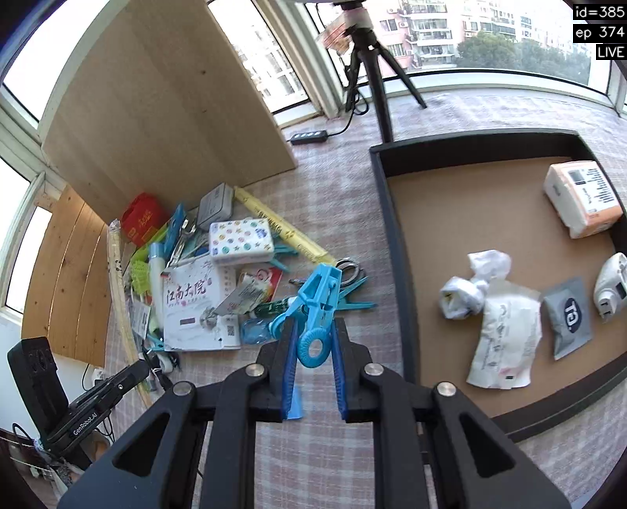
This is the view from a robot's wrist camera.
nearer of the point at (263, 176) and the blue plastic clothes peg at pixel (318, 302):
blue plastic clothes peg at pixel (318, 302)
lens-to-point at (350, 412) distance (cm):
6.4
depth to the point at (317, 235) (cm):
29.3
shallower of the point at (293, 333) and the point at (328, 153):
point at (293, 333)
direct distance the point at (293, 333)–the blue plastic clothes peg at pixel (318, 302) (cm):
1.9
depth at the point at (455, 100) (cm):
29.7
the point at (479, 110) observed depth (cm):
27.3
